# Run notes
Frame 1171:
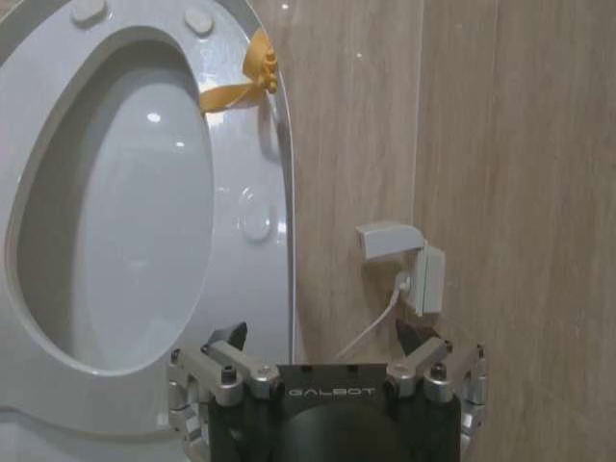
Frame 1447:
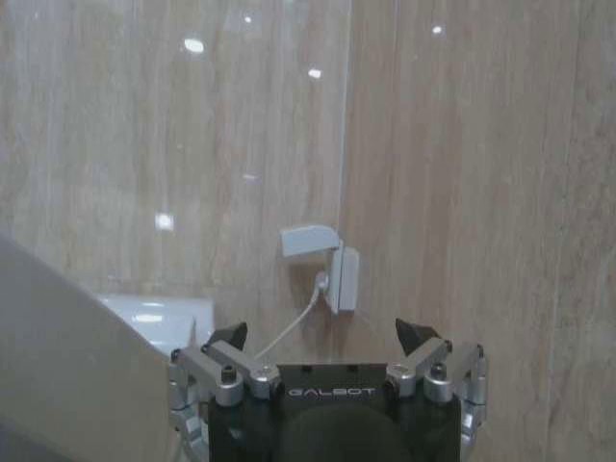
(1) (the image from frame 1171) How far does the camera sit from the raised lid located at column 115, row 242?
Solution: 37 centimetres
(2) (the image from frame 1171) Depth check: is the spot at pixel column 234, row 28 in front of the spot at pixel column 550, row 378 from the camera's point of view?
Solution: no
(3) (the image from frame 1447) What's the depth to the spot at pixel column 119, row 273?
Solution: 57 centimetres
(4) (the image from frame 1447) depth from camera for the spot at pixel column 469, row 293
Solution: 29 centimetres
